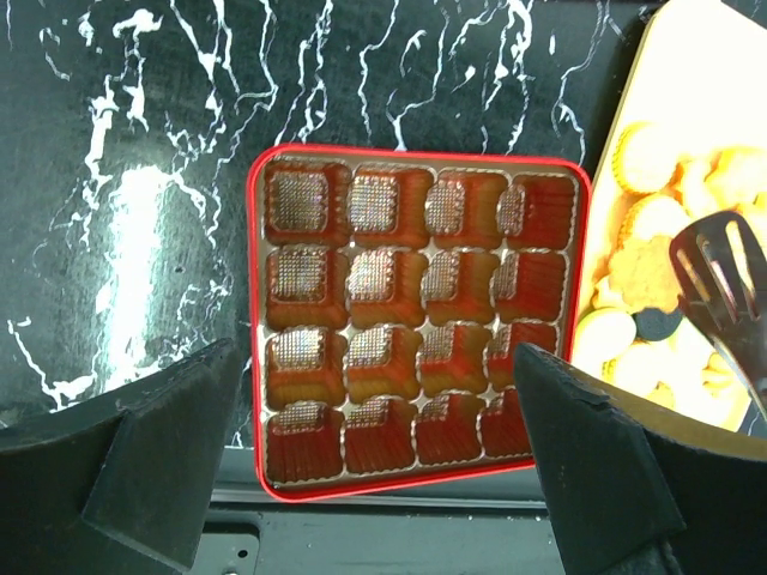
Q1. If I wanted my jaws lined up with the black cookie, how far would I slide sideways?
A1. right: 20.1 centimetres

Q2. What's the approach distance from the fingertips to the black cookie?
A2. 12.3 centimetres

